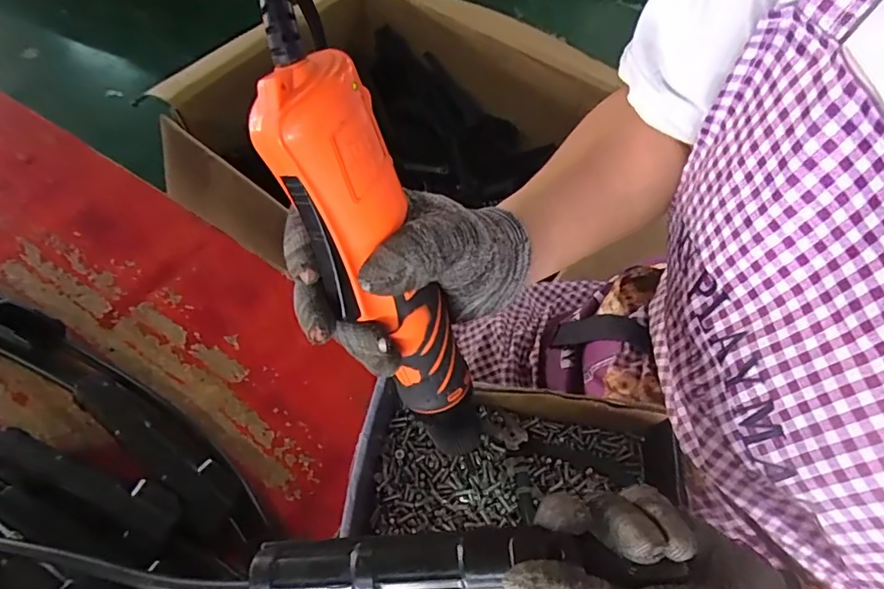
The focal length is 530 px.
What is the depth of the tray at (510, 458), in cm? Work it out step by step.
Endpoints: (352, 458), (676, 458)
Actual size ≈ 22.0 cm
Apparent size = 676 - 352 = 324 px
Distance = focal length × actual size / apparent size = 530 × 22.0 / 324 = 36.0 cm
